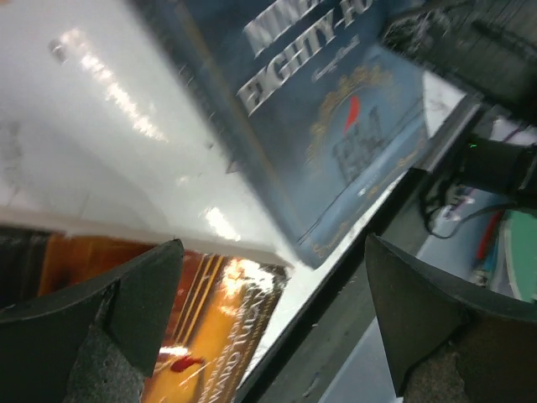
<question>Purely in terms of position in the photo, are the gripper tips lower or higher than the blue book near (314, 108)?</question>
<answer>Lower.</answer>
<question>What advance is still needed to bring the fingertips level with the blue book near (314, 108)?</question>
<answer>75mm.</answer>
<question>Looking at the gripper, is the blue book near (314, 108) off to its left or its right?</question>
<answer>Right.</answer>
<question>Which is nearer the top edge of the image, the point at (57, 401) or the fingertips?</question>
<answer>The fingertips.</answer>
